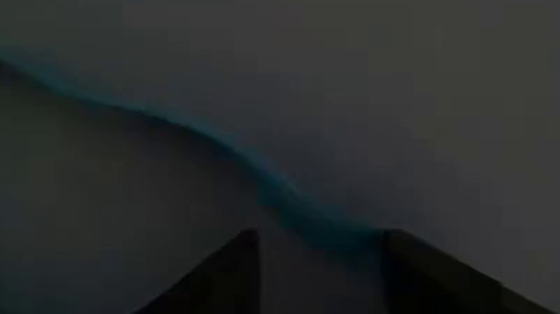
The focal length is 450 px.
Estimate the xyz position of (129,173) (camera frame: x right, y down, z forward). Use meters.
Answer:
(-0.039, 0.004, 0.118)

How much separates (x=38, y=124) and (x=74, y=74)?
0.053ft

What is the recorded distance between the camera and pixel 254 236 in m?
0.096

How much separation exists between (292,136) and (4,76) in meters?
0.075

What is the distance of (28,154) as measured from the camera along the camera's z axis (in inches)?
4.60

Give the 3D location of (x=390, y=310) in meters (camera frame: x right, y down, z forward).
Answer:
(0.024, 0.034, 0.098)

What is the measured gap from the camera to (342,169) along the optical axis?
12.0 centimetres

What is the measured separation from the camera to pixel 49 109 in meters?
0.116

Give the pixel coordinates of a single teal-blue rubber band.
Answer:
[316, 223]

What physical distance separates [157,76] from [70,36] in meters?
0.023

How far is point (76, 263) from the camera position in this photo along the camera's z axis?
12.0cm

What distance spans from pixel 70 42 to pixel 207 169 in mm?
47

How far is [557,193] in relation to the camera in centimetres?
12.2

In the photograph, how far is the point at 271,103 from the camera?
117 mm

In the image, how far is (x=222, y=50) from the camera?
11.6 centimetres
